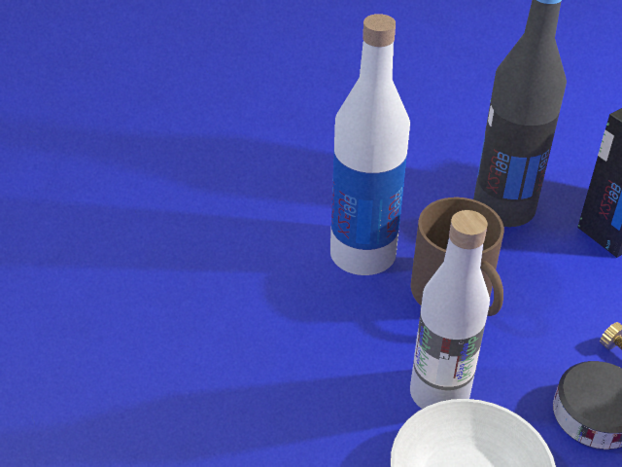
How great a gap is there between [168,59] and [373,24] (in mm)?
556

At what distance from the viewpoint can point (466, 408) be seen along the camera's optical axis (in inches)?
36.06

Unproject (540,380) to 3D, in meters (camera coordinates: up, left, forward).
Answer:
(-0.149, -0.233, 0.975)

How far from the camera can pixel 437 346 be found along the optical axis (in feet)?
2.877

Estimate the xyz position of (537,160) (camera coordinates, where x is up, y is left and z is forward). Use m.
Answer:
(0.082, -0.253, 1.073)

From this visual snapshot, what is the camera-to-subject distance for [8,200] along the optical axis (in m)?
1.160

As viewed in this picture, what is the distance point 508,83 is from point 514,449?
1.243ft

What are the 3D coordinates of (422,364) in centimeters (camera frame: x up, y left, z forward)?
(-12.4, -10.5, 90.9)

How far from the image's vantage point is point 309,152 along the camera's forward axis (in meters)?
1.234

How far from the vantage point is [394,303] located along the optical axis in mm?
1049

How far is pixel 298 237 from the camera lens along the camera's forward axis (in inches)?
44.10

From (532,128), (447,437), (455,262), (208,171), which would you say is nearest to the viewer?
(455,262)

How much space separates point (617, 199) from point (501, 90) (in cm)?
18.2

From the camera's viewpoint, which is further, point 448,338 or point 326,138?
point 326,138

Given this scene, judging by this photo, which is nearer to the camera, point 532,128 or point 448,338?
point 448,338

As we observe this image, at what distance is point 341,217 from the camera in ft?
3.392

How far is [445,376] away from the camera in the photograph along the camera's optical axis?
2.954 ft

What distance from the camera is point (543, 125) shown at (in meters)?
1.038

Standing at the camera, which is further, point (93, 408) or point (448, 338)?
point (93, 408)

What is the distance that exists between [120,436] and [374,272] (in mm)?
334

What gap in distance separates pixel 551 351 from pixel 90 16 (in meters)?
0.872

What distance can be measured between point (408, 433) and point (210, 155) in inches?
19.27

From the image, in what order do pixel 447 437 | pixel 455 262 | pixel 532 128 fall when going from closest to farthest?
pixel 455 262 < pixel 447 437 < pixel 532 128
